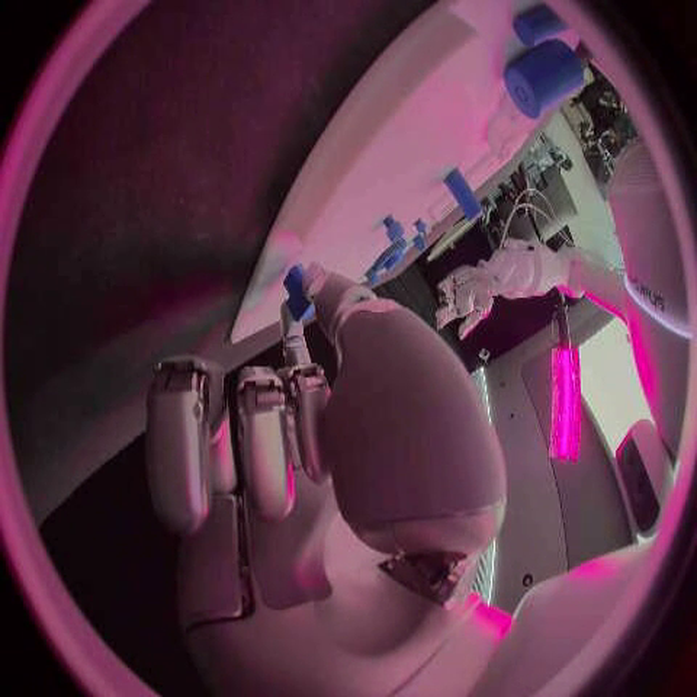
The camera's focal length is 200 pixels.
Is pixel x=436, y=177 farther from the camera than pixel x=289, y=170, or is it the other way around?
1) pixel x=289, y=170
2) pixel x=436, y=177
2)
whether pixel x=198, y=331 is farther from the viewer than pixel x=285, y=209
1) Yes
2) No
1)
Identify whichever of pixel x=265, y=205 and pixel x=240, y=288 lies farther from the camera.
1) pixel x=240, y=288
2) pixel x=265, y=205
1)
